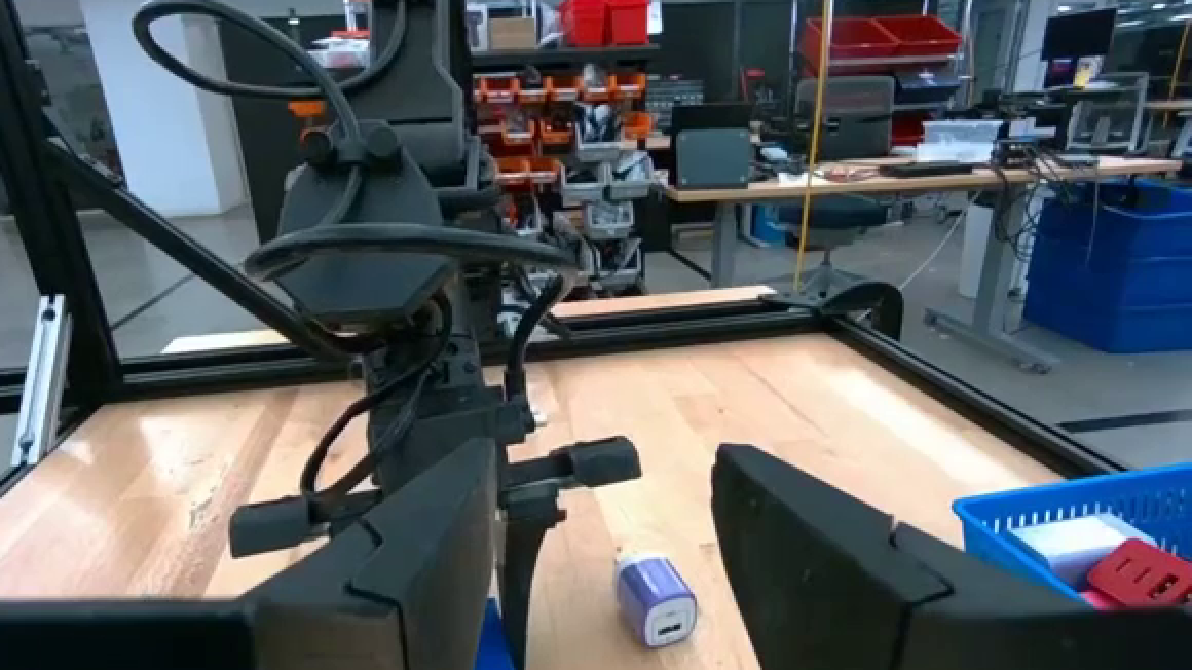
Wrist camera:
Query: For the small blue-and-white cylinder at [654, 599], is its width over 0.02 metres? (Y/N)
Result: Y
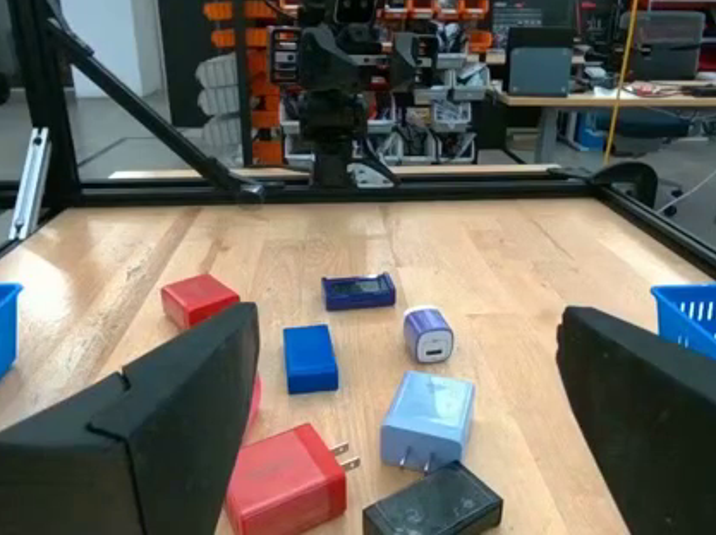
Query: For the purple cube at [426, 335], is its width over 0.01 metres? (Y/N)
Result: Y
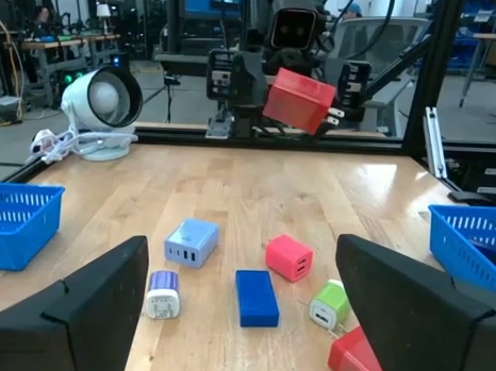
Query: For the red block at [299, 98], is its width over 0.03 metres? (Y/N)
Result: Y
